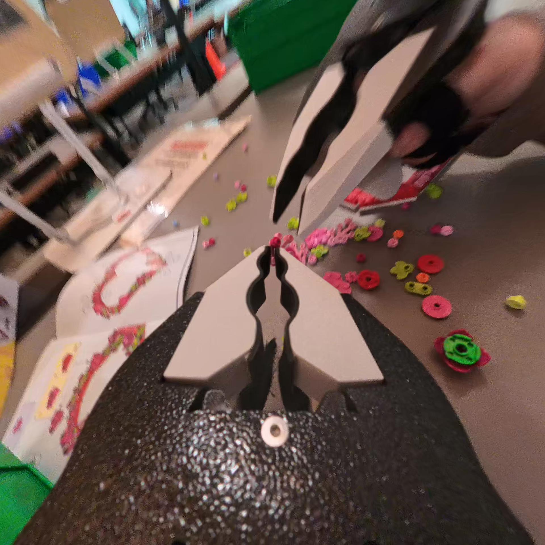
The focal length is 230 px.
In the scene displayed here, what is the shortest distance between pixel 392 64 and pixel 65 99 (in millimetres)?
2267

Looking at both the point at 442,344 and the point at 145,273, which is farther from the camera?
the point at 145,273

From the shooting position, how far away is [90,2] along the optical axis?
1.204 meters

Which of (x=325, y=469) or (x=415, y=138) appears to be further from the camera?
(x=415, y=138)

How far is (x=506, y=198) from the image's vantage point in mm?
177

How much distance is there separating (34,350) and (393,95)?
0.410 m

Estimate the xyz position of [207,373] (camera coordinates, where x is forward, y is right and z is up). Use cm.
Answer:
(6.5, -1.9, -2.9)

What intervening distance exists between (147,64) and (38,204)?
101.9cm

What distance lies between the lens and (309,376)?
0.225ft

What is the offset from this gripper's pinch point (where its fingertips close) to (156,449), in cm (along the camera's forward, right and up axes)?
(-10.5, -2.4, -5.1)

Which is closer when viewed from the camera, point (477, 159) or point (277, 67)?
point (477, 159)

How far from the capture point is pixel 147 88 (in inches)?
57.42

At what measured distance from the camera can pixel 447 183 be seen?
0.203 metres

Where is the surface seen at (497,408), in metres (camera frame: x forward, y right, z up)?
(0.118, 0.116, -0.070)

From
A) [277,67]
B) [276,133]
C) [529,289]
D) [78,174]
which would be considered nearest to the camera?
[529,289]

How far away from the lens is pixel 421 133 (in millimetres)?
122

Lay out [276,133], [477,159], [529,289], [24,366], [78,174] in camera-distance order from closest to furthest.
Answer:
[529,289], [477,159], [24,366], [276,133], [78,174]

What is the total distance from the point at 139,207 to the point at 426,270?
1.299 feet

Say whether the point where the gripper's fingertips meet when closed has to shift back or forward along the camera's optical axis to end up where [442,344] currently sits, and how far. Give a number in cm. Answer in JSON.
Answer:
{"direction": "back", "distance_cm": 1.9}

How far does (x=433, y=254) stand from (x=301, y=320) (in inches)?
5.77

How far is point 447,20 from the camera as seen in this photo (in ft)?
0.308

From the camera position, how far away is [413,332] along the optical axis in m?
0.149

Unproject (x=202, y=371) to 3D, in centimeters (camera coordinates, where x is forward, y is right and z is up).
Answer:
(6.5, -2.0, -2.8)

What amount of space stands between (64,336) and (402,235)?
36.3cm

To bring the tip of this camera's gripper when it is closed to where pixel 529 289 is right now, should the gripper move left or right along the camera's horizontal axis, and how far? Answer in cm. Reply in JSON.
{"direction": "right", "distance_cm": 15.8}

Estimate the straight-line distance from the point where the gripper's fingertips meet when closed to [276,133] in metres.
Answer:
0.291

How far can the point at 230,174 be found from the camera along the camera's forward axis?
33.8 centimetres
